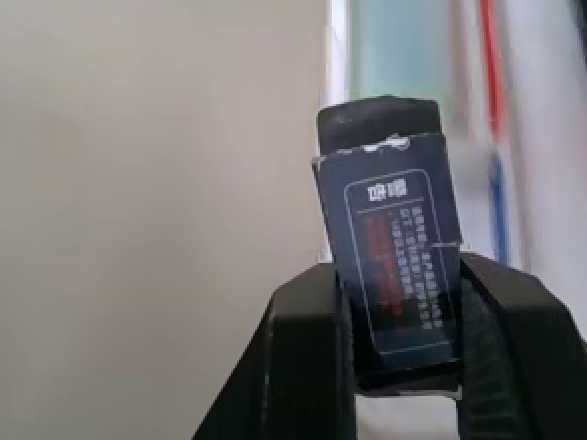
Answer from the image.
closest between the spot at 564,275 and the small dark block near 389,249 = small dark block near 389,249
